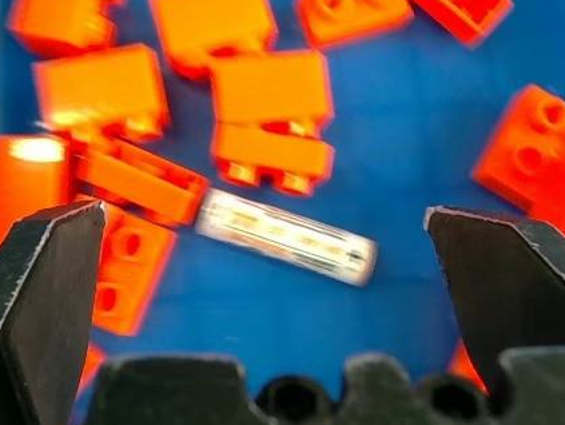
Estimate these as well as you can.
farther from camera: the surface at (x=3, y=174) or the surface at (x=524, y=115)? Tell me briefly.

The surface at (x=524, y=115), I'd say.

Not the pixel distance, the real one: how far is the surface at (x=3, y=174) from the surface at (x=373, y=237)? Answer in a sentence.

I'd say 0.101 metres.

Are the camera and the surface at (x=334, y=131) more than 0.096 metres apart?

Yes.

